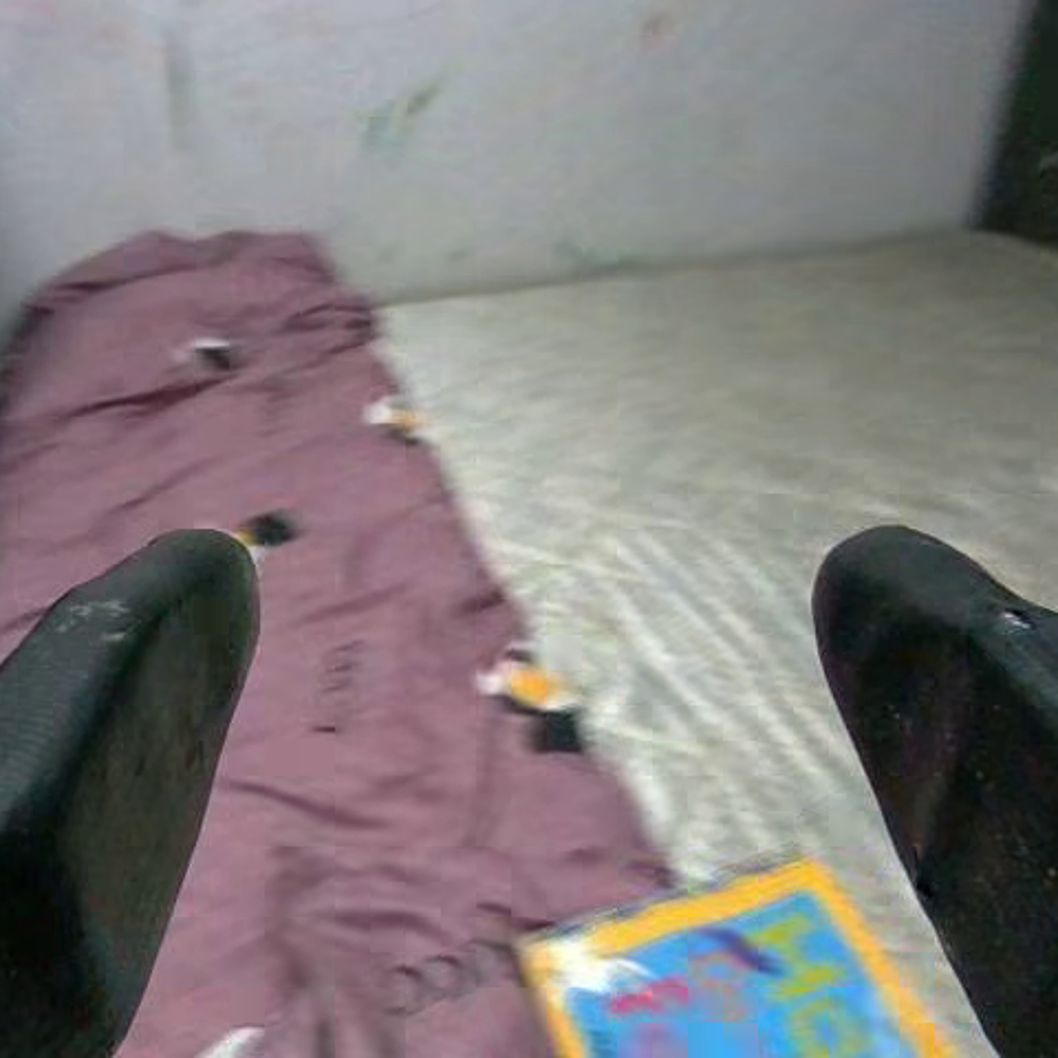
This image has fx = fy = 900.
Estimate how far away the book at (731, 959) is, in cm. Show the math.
Physical size: about 18.8 cm
Edges: (521, 959), (887, 959)
Apparent size = 887 - 521 = 366 px
Depth = focal length * physical size / apparent size = 900 * 18.8 / 366 = 46.2 cm
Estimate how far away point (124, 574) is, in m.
0.083
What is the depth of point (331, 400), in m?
1.031
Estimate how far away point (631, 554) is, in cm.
79.6
